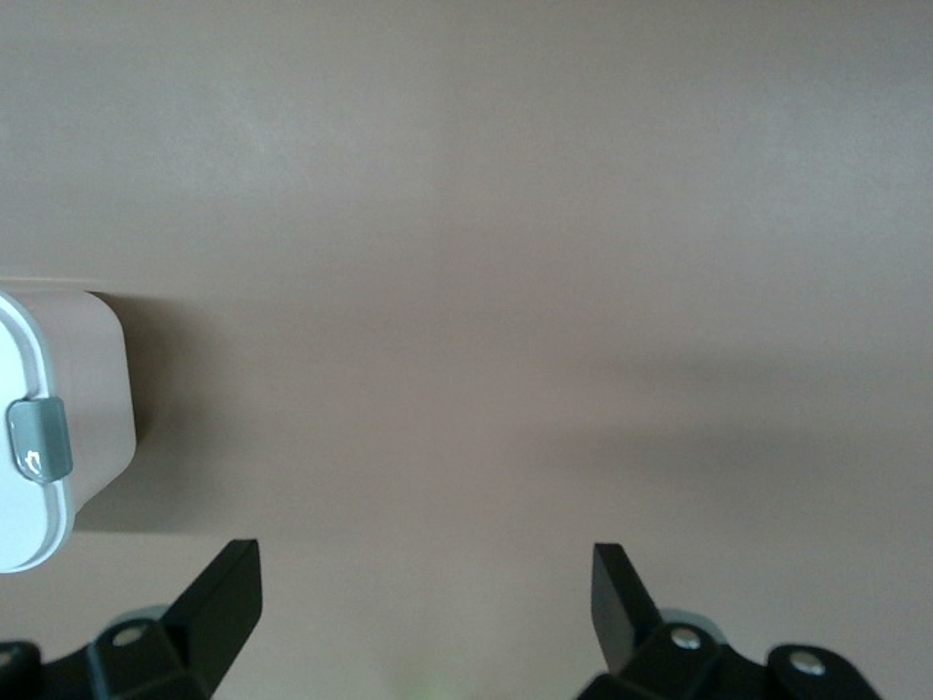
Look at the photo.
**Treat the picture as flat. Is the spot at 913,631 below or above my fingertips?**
below

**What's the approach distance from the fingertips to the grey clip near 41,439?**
approx. 25.4 cm

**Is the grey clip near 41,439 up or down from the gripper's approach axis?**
down

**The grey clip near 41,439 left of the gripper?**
yes

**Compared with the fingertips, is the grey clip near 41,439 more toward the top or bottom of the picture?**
top

